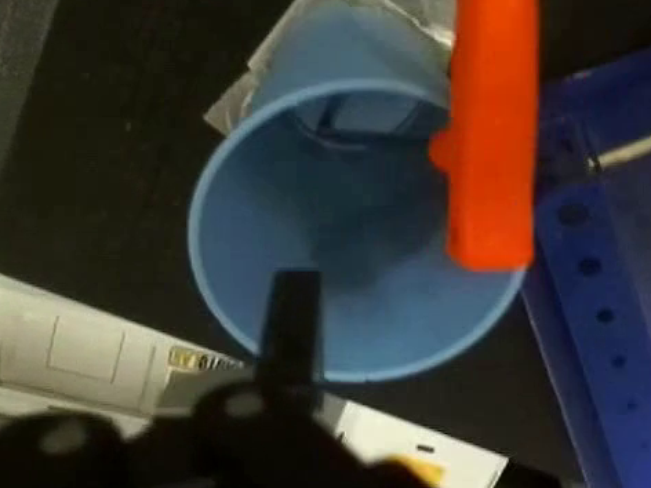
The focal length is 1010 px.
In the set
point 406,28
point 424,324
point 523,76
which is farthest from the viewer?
point 406,28

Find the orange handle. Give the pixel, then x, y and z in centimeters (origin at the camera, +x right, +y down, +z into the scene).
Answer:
(494, 104), at (4.1, -3.4, 24.3)

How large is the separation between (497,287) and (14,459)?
175 mm

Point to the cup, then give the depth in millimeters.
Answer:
[328,229], 332 millimeters

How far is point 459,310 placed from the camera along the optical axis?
10.98 inches

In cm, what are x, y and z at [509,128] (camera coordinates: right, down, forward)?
(4.5, -2.8, 24.5)

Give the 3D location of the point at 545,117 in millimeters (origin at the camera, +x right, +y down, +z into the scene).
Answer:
(76, -44, 344)

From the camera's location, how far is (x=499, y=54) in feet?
0.789

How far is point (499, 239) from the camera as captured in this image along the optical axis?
0.824 feet

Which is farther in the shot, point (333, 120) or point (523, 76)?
point (333, 120)

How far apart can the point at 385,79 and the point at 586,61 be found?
0.476 feet

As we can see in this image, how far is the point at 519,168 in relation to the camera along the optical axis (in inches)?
9.74

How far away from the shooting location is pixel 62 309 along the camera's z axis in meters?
1.232

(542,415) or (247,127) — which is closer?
(247,127)

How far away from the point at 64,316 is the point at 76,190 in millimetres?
879

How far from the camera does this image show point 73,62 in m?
0.363

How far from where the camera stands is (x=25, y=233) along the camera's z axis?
39.8 centimetres

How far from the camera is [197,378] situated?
1257 mm

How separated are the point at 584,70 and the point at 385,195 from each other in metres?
0.088
